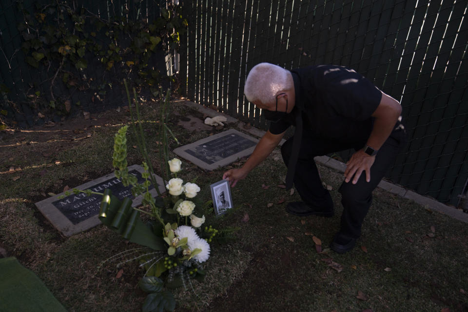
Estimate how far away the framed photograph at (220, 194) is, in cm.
269.9
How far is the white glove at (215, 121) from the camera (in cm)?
493.8
